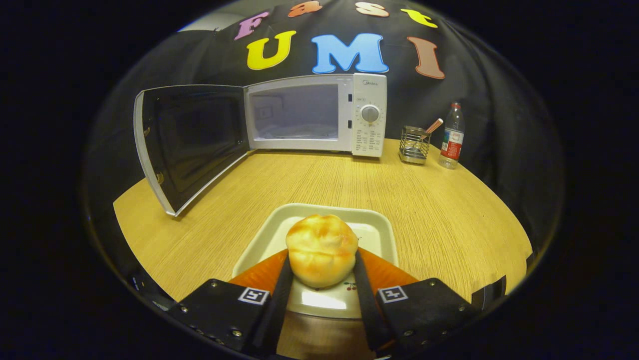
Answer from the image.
The bun at (322, 249) sits 11.9 centimeters from the camera.
The square tray at (379, 228) sits 19.7 centimeters from the camera.
The surface at (329, 254) sits 11.5 centimeters from the camera.
The surface at (399, 155) sits 45.5 centimeters from the camera.
The surface at (252, 194) sits 29.7 centimeters from the camera.
The surface at (359, 146) sits 39.7 centimeters from the camera.
